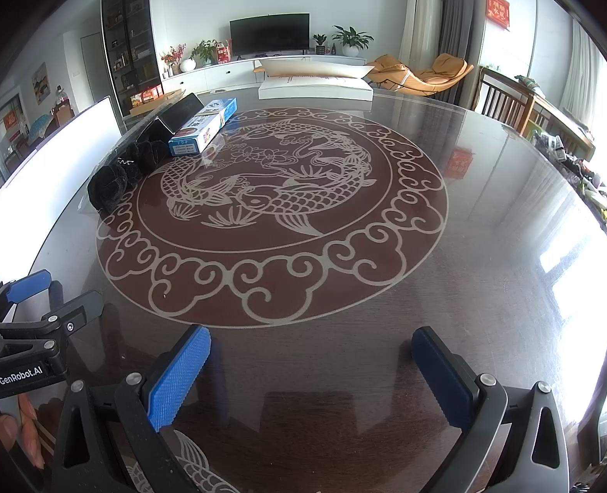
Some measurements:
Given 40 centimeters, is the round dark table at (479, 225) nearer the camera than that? yes
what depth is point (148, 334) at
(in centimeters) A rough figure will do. Looks like 11 centimeters.
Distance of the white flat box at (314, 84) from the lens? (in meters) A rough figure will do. 0.35 meters from the camera.
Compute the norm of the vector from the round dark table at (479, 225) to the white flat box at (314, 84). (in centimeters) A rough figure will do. Close to 36 centimeters.
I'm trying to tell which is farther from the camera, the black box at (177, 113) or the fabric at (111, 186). The black box is the farther one.
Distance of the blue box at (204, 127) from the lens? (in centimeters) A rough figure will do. Looks like 24 centimeters.
